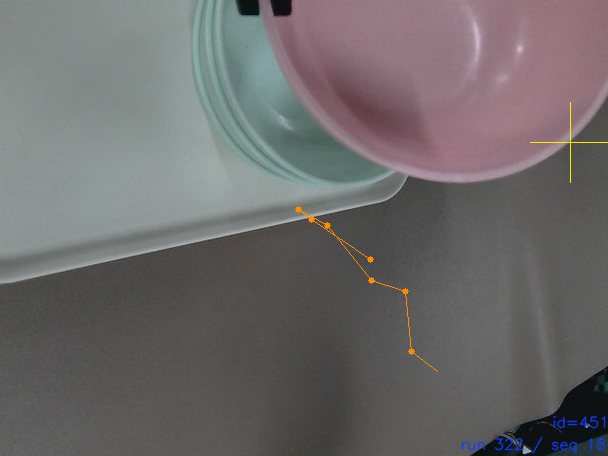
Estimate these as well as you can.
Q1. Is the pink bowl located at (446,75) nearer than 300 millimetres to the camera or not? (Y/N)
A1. Y

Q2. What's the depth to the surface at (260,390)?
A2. 319 millimetres

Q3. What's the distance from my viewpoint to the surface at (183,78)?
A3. 266 millimetres

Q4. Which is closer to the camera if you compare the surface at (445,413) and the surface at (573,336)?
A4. The surface at (445,413)

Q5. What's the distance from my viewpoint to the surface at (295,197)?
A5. 311 millimetres

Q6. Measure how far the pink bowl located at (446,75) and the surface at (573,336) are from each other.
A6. 437 millimetres

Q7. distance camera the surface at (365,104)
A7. 197 millimetres

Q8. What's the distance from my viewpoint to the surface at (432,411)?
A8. 410 millimetres

